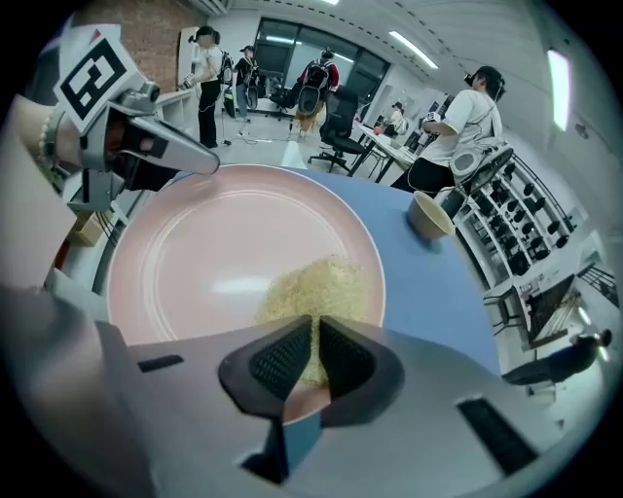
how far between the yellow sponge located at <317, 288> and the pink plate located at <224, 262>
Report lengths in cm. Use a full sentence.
The yellow sponge located at <317, 288> and the pink plate located at <224, 262> are 9.5 cm apart.
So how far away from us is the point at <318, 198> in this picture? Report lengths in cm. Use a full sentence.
The range from the camera to the point at <318, 198> is 18.6 cm.
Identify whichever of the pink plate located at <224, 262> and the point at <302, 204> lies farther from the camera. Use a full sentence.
Between the point at <302, 204> and the pink plate located at <224, 262>, the one that lies farther from the camera is the point at <302, 204>.
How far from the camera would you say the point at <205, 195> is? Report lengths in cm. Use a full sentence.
The range from the camera to the point at <205, 195> is 14.6 cm.
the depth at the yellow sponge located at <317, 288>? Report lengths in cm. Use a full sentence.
Relative to the camera, the yellow sponge located at <317, 288> sits at a depth of 12.1 cm.
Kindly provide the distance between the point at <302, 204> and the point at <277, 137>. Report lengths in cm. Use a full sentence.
Between the point at <302, 204> and the point at <277, 137>, the distance is 271.7 cm.
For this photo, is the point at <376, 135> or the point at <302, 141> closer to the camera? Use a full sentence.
Of the point at <376, 135> and the point at <302, 141>, the one in front from the camera's view is the point at <376, 135>.
